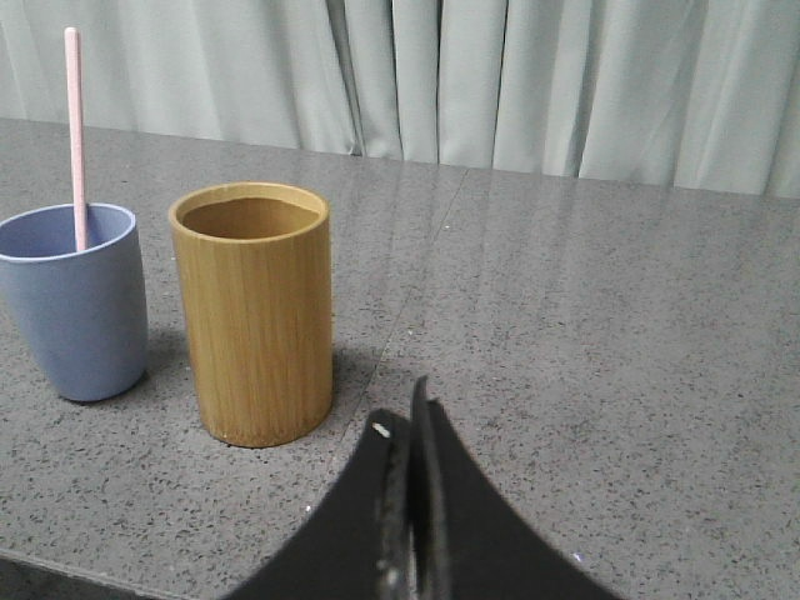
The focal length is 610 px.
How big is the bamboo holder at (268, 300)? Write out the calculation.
Physical size ≈ 15.1 cm
Edge pixels: (244, 182), (283, 442)
Size in the image = √((283 - 244)² + (442 - 182)²) = 263 px
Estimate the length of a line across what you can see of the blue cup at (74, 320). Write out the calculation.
Physical size ≈ 12.1 cm
Edge pixels: (63, 205), (83, 400)
Size in the image = √((83 - 63)² + (400 - 205)²) = 196 px
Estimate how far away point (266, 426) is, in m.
0.345
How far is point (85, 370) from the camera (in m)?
0.366
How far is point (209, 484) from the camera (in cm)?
32.8
